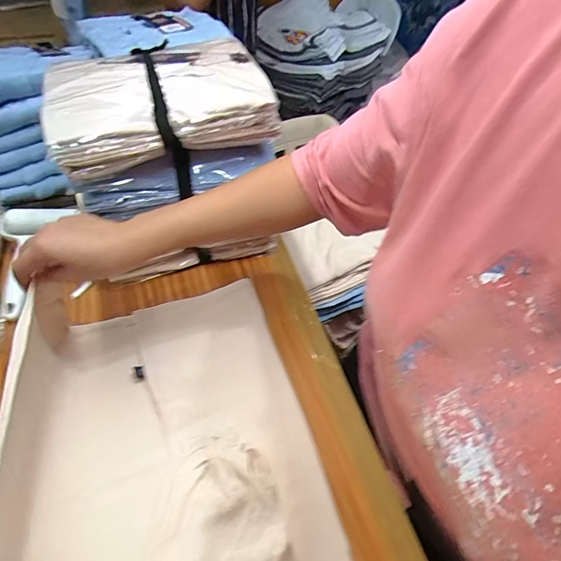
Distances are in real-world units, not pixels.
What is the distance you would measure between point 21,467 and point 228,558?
0.234 m

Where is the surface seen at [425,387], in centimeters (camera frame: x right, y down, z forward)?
(9.7, 7.2, 26.4)

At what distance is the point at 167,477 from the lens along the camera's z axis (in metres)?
0.412

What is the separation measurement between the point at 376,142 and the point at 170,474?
38.8cm

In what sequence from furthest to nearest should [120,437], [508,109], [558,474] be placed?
[120,437]
[508,109]
[558,474]

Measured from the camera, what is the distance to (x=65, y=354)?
485mm

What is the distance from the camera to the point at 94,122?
0.400 metres

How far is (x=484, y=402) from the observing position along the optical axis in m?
0.229

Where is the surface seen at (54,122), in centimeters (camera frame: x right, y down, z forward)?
(-24.1, -16.8, 40.1)

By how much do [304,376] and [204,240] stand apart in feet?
0.729

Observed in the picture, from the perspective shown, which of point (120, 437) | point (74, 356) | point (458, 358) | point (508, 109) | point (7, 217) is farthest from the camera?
point (7, 217)

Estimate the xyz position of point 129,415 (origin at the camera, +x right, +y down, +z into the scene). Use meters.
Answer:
(-0.180, 0.160, 0.455)

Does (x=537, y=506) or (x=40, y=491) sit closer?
(x=537, y=506)

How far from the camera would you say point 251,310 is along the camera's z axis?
21.40 inches

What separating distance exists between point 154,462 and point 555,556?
36.5 centimetres

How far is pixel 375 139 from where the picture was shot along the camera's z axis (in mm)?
315

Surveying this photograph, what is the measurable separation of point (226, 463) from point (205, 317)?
204 millimetres

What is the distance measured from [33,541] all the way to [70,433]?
10.3cm

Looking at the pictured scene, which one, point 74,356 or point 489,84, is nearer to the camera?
point 489,84

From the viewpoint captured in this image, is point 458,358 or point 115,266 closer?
point 458,358

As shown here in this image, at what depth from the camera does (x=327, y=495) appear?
417 millimetres

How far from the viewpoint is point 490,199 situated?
21.1cm

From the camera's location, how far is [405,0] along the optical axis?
7.432 ft
